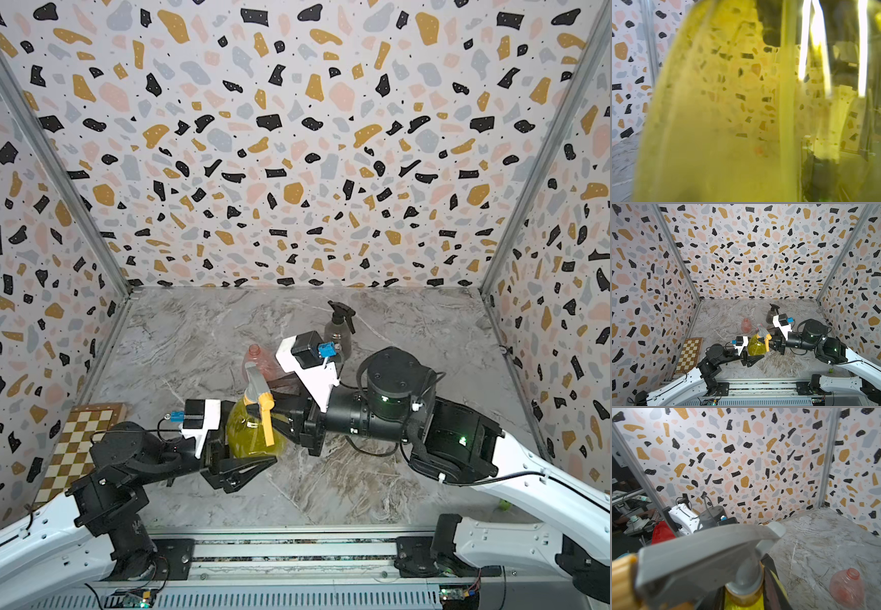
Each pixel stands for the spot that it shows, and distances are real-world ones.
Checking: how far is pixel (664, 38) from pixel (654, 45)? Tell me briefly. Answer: ~0.058 m
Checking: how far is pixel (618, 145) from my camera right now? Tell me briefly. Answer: The camera is 0.694 m from pixel (618, 145).
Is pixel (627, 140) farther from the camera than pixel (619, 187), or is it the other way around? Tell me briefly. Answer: Pixel (627, 140) is farther.
